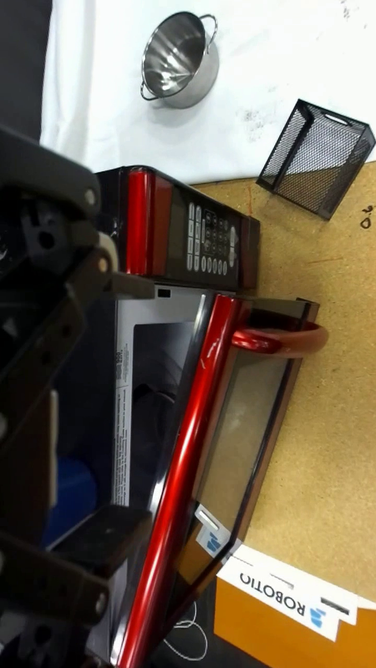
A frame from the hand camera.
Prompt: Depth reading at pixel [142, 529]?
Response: About 14.8 centimetres

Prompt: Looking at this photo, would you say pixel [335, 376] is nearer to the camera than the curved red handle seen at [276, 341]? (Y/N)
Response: N

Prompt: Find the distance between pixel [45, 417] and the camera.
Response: About 9.3 centimetres

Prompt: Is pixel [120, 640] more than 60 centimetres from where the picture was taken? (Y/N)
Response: N

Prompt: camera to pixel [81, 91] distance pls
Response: About 74.4 centimetres

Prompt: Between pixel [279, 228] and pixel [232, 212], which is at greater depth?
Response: Pixel [279, 228]

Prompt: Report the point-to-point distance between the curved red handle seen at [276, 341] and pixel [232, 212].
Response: About 23.4 centimetres

